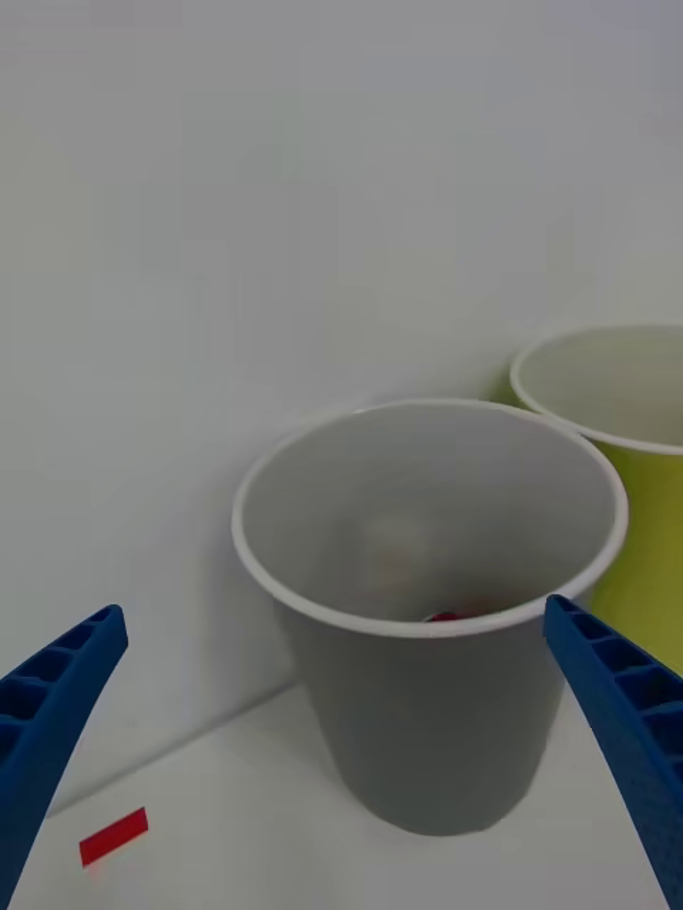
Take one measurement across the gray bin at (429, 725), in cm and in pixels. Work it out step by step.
True span ≈ 26.2 cm
Edge pixels: (337, 766), (473, 402)
Span in pixels = √((473 − 337)² + (766 − 402)²) = 389 px
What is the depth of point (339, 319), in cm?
36.1
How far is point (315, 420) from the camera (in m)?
0.383
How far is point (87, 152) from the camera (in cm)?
26.5
